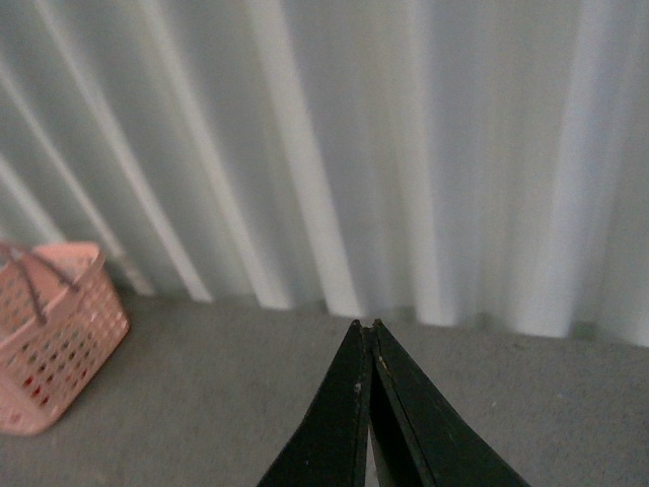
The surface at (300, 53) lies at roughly 43.8 cm from the camera.
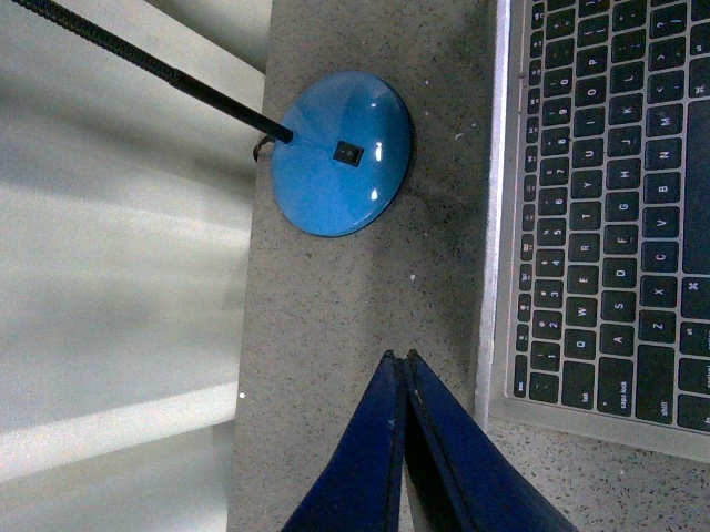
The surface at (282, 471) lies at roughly 38.6 cm from the camera.
